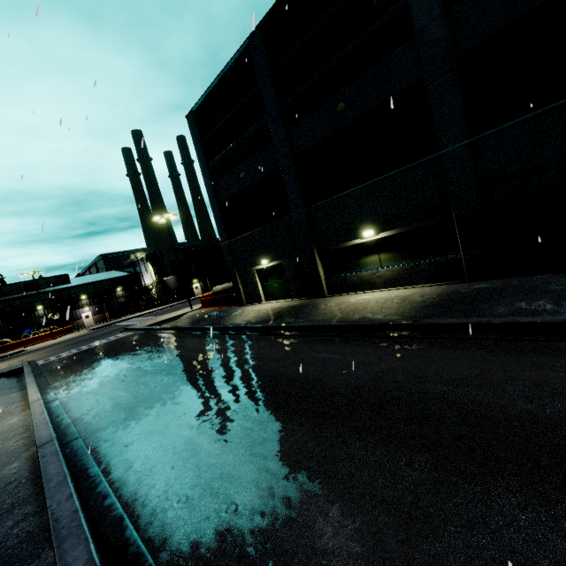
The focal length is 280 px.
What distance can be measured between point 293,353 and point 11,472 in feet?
23.0

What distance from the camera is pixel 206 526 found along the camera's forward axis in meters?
3.34

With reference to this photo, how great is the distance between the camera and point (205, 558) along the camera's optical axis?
2.96 meters

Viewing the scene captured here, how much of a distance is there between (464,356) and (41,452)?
28.8ft

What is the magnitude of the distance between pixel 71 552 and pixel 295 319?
11.4 meters

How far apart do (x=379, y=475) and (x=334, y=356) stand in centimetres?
407

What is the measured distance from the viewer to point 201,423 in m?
5.81

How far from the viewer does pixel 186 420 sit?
610 cm

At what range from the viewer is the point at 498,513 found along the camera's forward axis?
8.71 feet

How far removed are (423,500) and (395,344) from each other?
4549 millimetres

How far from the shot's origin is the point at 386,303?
38.1 feet

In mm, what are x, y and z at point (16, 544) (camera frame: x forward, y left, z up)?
(4113, 3875, -3798)

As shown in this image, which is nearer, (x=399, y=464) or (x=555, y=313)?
(x=399, y=464)

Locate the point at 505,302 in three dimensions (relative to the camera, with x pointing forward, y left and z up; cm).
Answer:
(814, -640, -57)

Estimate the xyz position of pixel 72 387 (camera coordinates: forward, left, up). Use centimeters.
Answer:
(1136, 843, -421)

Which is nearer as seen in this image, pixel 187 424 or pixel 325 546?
pixel 325 546

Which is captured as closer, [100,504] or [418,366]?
[100,504]

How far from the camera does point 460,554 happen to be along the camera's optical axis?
241 centimetres

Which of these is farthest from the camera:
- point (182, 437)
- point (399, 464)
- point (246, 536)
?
point (182, 437)

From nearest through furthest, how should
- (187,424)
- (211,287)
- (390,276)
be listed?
(187,424), (390,276), (211,287)

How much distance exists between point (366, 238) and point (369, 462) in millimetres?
11578

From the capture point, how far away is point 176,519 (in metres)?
3.55

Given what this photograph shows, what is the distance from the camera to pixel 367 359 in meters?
6.77
